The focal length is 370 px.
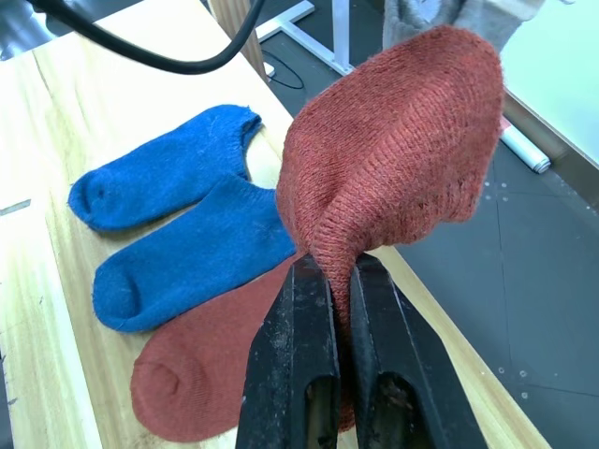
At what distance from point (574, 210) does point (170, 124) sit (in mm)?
1020

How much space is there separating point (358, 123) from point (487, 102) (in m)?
0.030

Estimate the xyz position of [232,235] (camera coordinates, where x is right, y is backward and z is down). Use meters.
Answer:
(-0.051, -0.279, 0.011)

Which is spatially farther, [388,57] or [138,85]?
[138,85]

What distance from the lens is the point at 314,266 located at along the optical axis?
0.090 m

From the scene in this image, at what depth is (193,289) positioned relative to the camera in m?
0.259

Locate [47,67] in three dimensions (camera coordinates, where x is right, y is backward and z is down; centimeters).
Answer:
(-27.8, -39.9, -16.9)

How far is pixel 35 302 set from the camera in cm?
27.4

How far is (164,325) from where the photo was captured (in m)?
0.250

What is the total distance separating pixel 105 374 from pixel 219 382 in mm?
81

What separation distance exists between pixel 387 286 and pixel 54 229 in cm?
32.0

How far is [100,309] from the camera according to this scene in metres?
0.244

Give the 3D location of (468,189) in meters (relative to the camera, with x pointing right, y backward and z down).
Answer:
(0.045, -0.097, -0.008)

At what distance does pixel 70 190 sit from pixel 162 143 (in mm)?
84

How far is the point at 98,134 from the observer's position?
349 millimetres

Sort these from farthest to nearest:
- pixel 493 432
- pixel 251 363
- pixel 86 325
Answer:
pixel 86 325
pixel 493 432
pixel 251 363

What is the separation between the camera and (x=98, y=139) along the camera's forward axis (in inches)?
13.64

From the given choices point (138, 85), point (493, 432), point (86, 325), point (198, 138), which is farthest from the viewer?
point (138, 85)

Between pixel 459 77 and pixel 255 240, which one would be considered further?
pixel 255 240

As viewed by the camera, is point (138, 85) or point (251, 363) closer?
point (251, 363)

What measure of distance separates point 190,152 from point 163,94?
88 mm

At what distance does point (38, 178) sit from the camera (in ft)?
1.096

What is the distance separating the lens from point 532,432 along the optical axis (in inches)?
8.64
